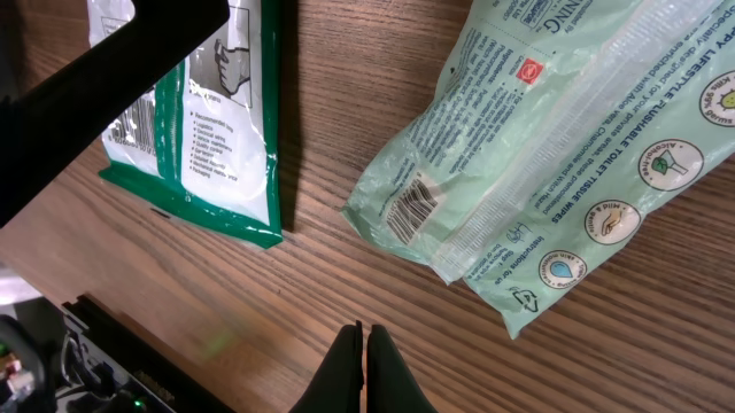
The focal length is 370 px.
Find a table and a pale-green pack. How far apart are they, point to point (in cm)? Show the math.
Table: at (310, 304), depth ≈ 20.7 cm
Pale-green pack: at (551, 149), depth ≈ 10.1 cm
Offset across the image ≈ 10.7 cm
Depth offset = 20.7 - 10.1 = 10.6 cm
Total distance = sqrt(offset across the image^2 + depth offset^2) = sqrt(10.7^2 + 10.6^2) = 15.1 cm
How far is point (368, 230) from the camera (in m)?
0.150
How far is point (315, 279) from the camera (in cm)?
19.9
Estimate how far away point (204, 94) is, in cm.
18.1
